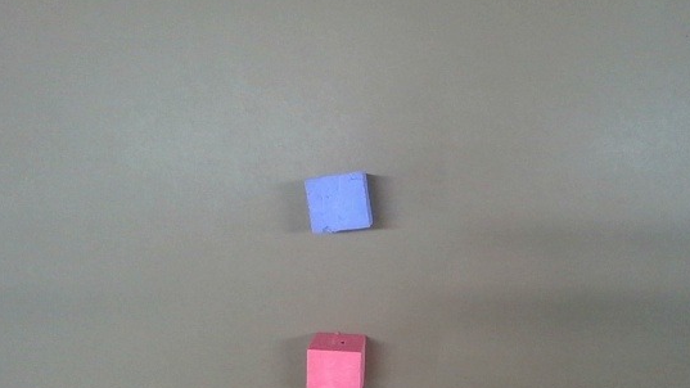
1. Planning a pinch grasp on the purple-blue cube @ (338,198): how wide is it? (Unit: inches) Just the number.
2.4
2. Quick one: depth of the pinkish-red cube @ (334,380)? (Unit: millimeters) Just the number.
549
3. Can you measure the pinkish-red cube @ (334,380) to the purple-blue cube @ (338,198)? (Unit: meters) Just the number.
0.201
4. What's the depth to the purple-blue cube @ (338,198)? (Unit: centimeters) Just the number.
52.2
